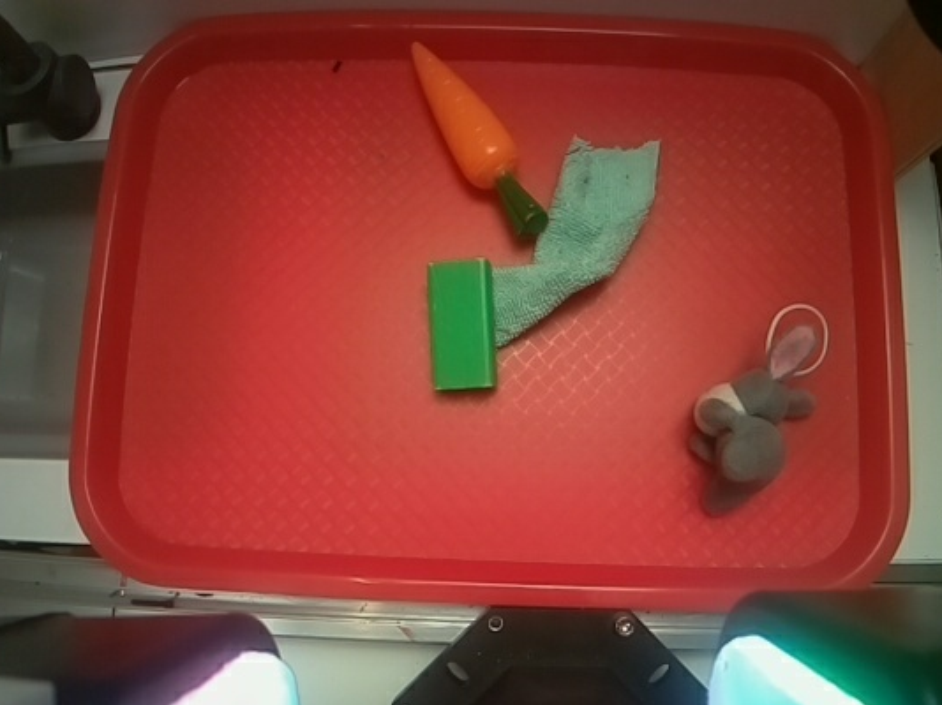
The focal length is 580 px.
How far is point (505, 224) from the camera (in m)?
0.310
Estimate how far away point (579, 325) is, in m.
0.305
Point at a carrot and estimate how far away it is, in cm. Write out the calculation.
Pixel: (484, 148)
Edge pixels: (452, 151), (502, 124)
Size in pixels = √((502 − 452)² + (151 − 124)²) = 57 px
Real size ≈ 2.9 cm
Distance from the camera = focal length × real size ÷ size in pixels = 580 × 2.9 ÷ 57 = 29.5 cm
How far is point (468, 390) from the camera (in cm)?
30.1
